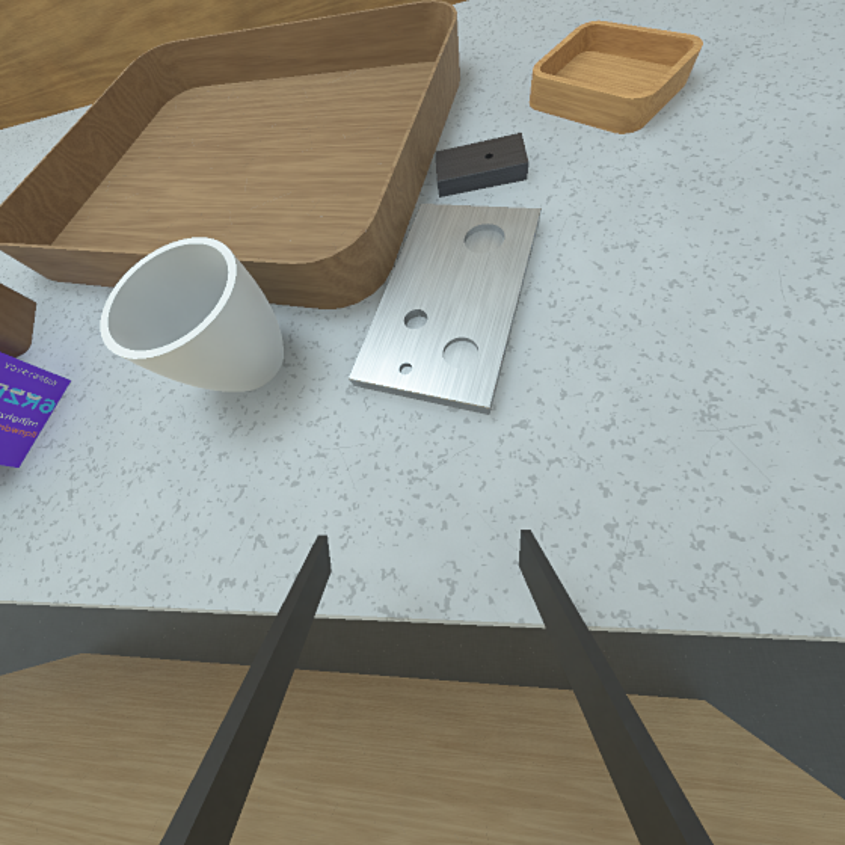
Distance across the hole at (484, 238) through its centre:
3cm
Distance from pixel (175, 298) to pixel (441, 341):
17cm
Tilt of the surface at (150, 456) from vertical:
90 deg
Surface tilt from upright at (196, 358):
2 deg
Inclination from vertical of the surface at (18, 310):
0 deg
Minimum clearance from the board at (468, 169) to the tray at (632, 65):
5cm
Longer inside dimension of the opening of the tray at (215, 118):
38cm
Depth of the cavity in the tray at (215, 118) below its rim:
4cm
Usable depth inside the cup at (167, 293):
6cm
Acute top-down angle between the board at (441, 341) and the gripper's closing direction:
71 deg
